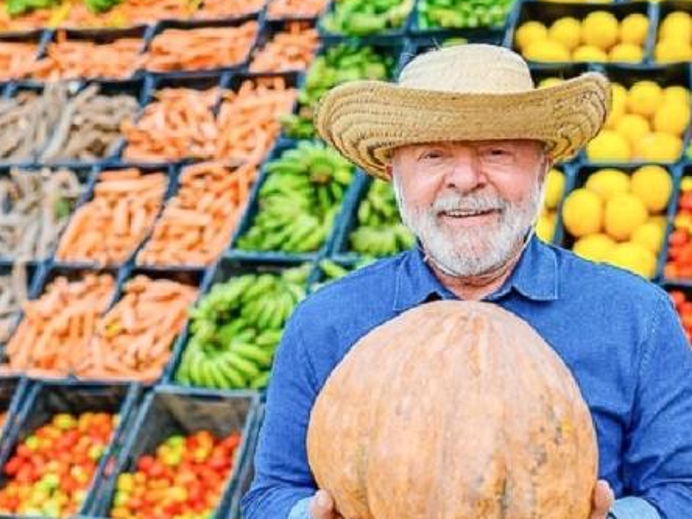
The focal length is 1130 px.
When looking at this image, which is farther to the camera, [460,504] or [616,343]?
[616,343]

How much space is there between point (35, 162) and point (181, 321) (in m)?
1.65

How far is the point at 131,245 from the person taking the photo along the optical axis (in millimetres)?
5423

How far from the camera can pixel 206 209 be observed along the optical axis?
550cm

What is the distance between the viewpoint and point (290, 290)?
4839 mm

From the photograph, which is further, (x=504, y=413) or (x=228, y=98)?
(x=228, y=98)

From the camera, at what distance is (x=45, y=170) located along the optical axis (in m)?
5.98

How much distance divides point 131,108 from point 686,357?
15.8 feet

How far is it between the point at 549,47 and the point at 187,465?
9.15 feet

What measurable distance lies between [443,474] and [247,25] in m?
5.36

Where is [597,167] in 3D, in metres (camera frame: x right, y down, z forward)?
(1.13, -0.41, 5.07)

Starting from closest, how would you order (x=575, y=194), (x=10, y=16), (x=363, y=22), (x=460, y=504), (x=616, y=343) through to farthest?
(x=460, y=504)
(x=616, y=343)
(x=575, y=194)
(x=363, y=22)
(x=10, y=16)

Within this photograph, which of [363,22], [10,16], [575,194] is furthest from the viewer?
[10,16]

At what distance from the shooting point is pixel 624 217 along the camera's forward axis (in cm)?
478

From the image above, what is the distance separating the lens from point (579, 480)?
1.61 metres

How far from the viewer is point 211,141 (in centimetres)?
589

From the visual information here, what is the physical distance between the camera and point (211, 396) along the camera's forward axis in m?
4.48

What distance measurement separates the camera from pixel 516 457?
158cm

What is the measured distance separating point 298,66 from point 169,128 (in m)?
0.79

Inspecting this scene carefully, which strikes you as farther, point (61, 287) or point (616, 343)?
point (61, 287)

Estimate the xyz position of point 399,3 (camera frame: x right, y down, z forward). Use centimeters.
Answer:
(30, -142, 627)

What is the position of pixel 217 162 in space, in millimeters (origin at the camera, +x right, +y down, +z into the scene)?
(-651, -489, 5705)

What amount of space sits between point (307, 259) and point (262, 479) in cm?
297
